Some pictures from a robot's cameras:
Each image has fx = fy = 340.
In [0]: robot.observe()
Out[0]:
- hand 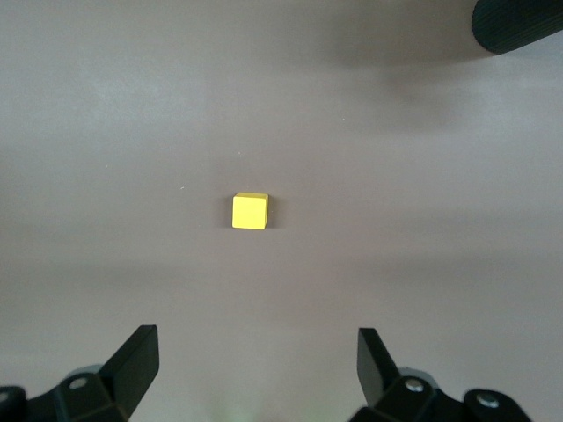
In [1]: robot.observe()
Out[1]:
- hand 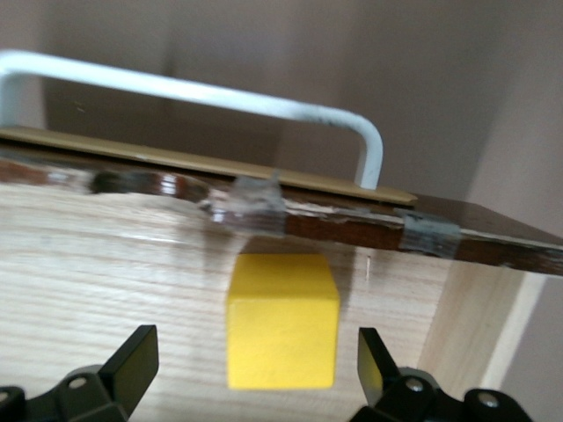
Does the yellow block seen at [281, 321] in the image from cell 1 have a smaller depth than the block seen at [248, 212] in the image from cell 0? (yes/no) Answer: Yes.
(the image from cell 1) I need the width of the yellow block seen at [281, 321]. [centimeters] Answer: About 4.9 centimetres.
